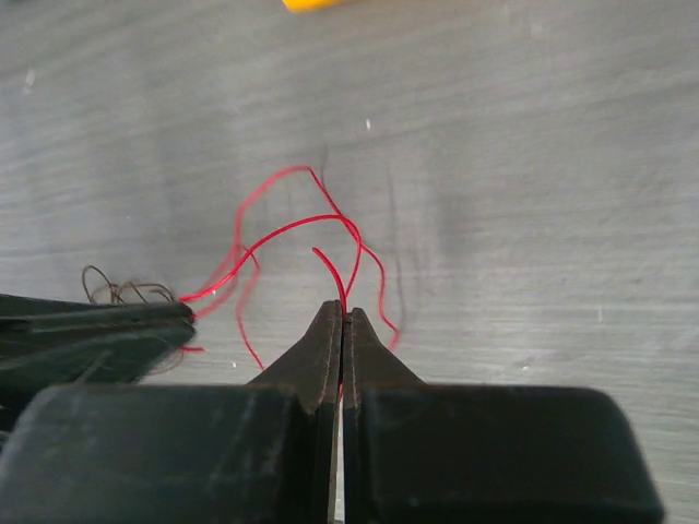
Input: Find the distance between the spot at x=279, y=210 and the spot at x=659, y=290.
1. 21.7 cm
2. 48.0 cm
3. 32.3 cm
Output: 1
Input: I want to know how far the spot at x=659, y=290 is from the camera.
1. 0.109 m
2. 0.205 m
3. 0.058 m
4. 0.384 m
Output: 2
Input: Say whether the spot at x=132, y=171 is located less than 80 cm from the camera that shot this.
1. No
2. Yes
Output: 2
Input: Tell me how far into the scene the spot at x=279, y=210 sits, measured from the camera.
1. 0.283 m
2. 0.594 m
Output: 1
